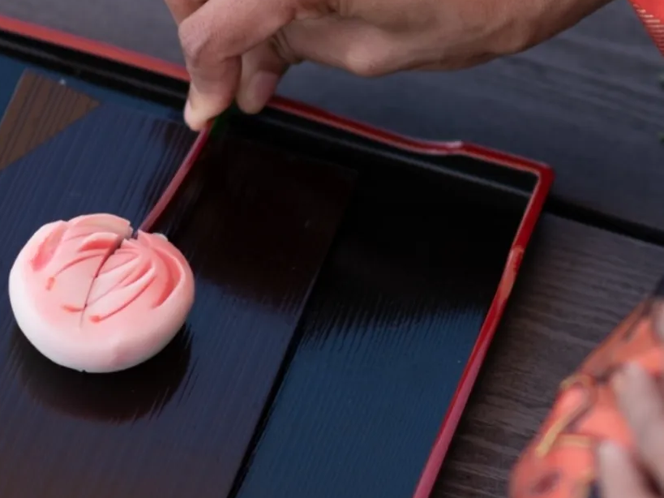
<question>Need depth of the thin wooden pick at (177, 178) from the camera. No need to be exact.</question>
<answer>0.52 m.</answer>
<question>Estimate the distance between the camera and the pink and white wagashi sweet at (100, 293). No need to be exact.</question>
<answer>0.49 m.</answer>
<question>Tell me the distance from the viewpoint to the dark wooden serving board at (79, 427). No need to be exact.</question>
<answer>0.48 m.</answer>
<question>Find out if the surface at (442, 413) is farther than 0.2 m from the camera</question>
<answer>Yes.</answer>
<question>Is distance camera to the surface at (346, 18) smaller than 0.22 m?</question>
<answer>No.</answer>
<question>Give an estimate of the distance between the surface at (442, 413) and the thin wooden pick at (177, 178). No need to be exact.</question>
<answer>0.09 m.</answer>
<question>What's the camera's distance to the surface at (473, 491)? No need to be exact.</question>
<answer>0.49 m.</answer>
